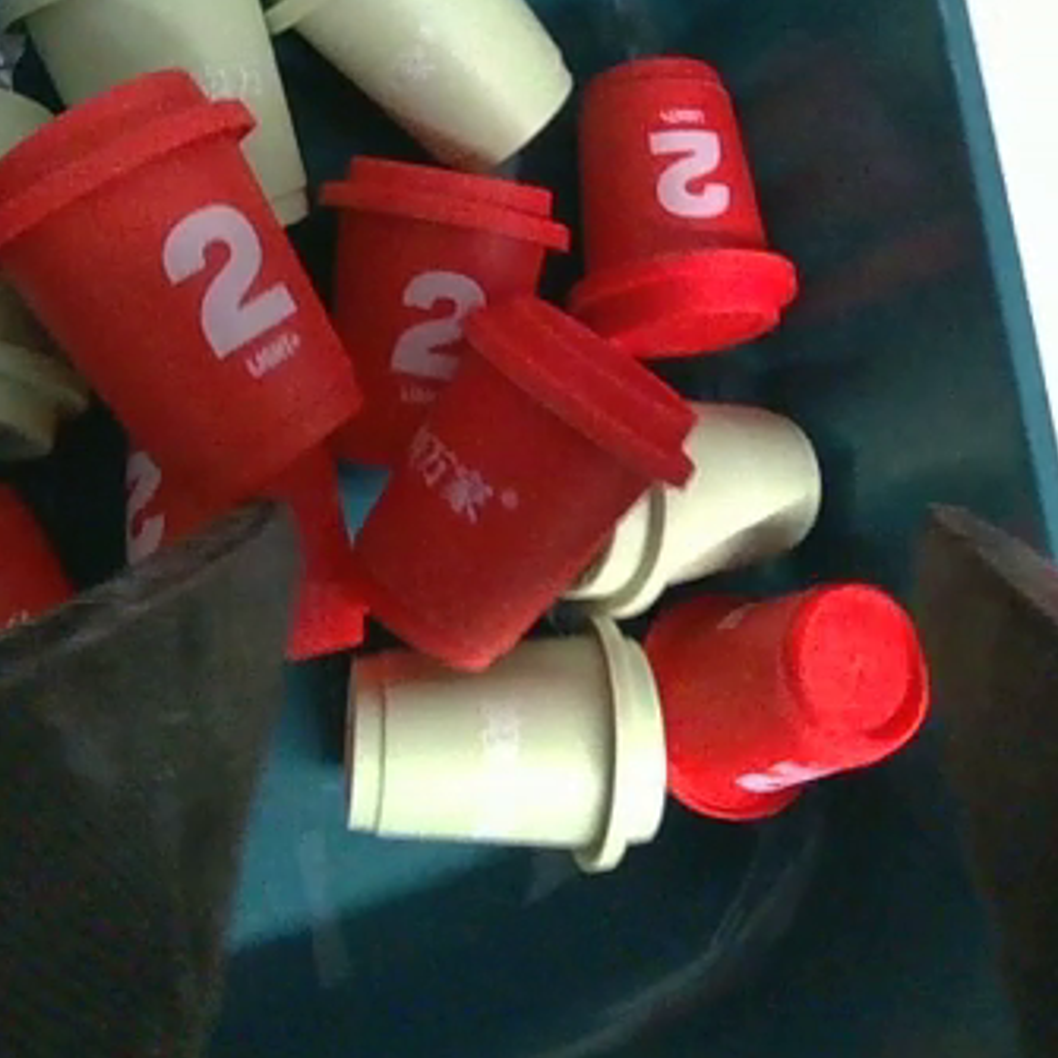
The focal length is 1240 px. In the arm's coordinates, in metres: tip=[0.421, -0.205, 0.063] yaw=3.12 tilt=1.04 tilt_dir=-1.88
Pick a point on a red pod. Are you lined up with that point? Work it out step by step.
Red pod: pixel (683, 279)
Going straight down, the gripper lands at: (555, 528)
Gap right in the picture ≈ 0.029 m
Gap up in the picture ≈ 0.036 m
Picture right, in the arm's axes = (cos(yaw), sin(yaw)) = (cos(3.12), sin(3.12)) = (-1.000, 0.022)
Picture up, in the arm's axes = (-sin(yaw), cos(yaw)) = (-0.022, -1.000)
Move = gap right × picture right + gap up × picture up = 0.029 × (-1.000, 0.022) + 0.036 × (-0.022, -1.000) = (-0.030, -0.035) m
New position = tip + move = (0.421, -0.205) + (-0.030, -0.035) = (0.391, -0.240) m
Length of the move = √((-0.030)² + (-0.035)²) = 0.046 m
Lined up (within 0.02 m)? 0.046 ≥ 0.02, so no
